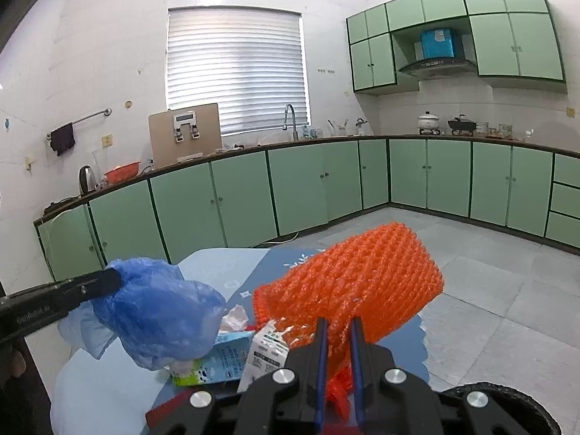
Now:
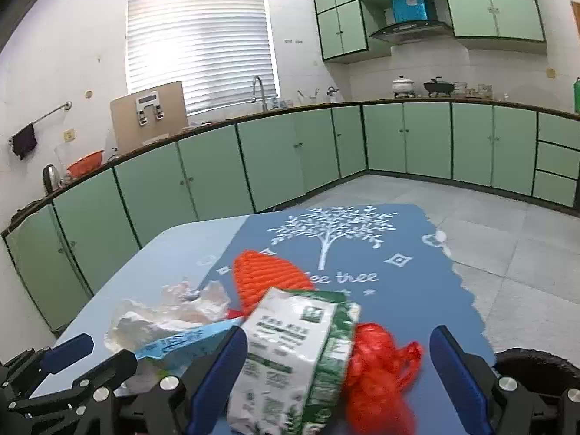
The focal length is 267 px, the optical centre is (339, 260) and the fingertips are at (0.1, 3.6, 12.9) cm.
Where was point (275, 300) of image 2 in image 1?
[276, 322]
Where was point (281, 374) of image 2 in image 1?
[273, 366]
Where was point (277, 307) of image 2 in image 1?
[277, 326]
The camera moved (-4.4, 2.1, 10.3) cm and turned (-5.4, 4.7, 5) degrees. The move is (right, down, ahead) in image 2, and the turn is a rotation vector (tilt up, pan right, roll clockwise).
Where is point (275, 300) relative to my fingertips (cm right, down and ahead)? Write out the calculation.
In image 1: (276, 322)
Lens distortion: too large to triangulate
Depth ≈ 18.9 cm
Right of the camera ≈ -4.7 cm
Down from the camera ≈ 2.9 cm
From the fingertips = (right, down, depth) - fingertips = (-4.7, 2.9, 18.9) - (0.1, 3.6, 12.9) = (-4.8, -0.7, 6.0) cm
Would closing now pinch that exact spot? no
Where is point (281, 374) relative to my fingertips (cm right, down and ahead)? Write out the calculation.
In image 1: (273, 366)
Lens distortion: too large to triangulate
Depth ≈ 14.7 cm
Right of the camera ≈ -3.5 cm
Down from the camera ≈ 6.8 cm
From the fingertips = (right, down, depth) - fingertips = (-3.5, 6.8, 14.7) - (0.1, 3.6, 12.9) = (-3.6, 3.2, 1.8) cm
Would closing now pinch that exact spot? no
